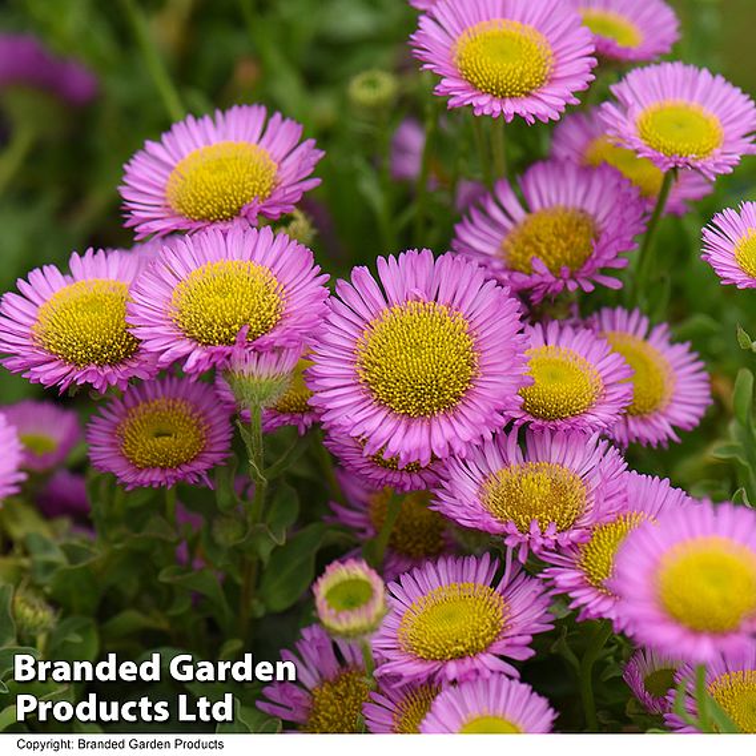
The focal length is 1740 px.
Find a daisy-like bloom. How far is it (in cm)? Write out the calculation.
Location: (419, 356)
Edges: (324, 411), (515, 300)
Size in pixels = √((515 − 324)² + (411 − 300)²) = 221 px
Actual size ≈ 3.8 cm
Depth = focal length × actual size / size in pixels = 1740 × 3.8 / 221 = 29.9 cm
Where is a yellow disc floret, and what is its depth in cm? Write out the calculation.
Location: (417, 358)
Edges: (357, 361), (477, 356)
Size in pixels = √((477 − 357)² + (361 − 356)²) = 120 px
Actual size ≈ 2.0 cm
Depth = focal length × actual size / size in pixels = 1740 × 2.0 / 120 = 29.0 cm
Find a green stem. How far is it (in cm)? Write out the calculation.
Location: (588, 674)
Edges: (586, 730), (600, 622)
Size in pixels = √((600 − 586)² + (730 − 622)²) = 109 px
Actual size ≈ 1.8 cm
Depth = focal length × actual size / size in pixels = 1740 × 1.8 / 109 = 28.7 cm
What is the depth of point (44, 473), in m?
0.370
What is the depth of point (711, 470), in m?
0.356
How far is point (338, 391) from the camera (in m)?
0.292
